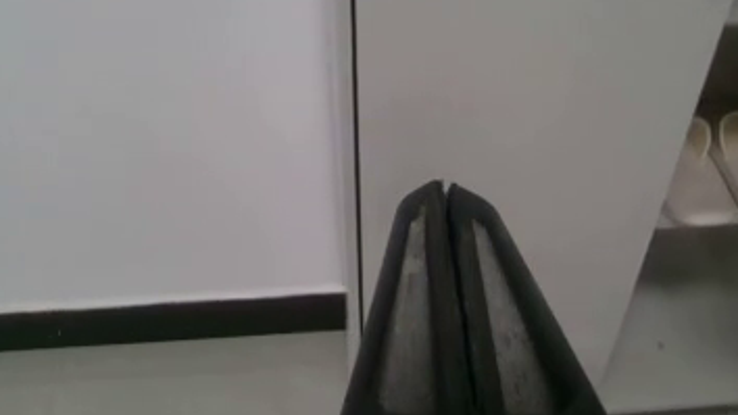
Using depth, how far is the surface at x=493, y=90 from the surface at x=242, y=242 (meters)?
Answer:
They're about 0.519m apart.
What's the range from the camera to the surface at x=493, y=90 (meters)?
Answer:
I'd estimate 0.457m.
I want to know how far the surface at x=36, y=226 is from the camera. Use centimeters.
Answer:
Maybe 85.4cm.
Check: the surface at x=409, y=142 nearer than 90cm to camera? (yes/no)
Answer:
Yes.
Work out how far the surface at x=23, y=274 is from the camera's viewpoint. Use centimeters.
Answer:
The surface at x=23, y=274 sits about 90.0cm away.
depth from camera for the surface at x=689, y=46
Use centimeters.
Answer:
45.5cm from the camera.
